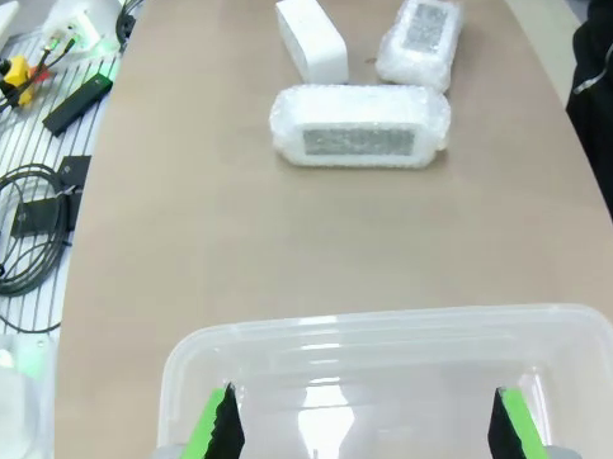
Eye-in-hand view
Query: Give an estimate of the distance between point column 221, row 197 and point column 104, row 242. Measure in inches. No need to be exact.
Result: around 5 inches
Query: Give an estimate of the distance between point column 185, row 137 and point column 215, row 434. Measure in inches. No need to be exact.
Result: around 18 inches
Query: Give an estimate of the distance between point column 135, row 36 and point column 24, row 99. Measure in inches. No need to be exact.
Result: around 14 inches
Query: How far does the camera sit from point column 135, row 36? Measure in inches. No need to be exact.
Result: around 26 inches
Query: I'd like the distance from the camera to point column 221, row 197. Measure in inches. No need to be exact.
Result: around 19 inches
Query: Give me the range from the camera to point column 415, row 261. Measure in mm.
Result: around 429 millimetres
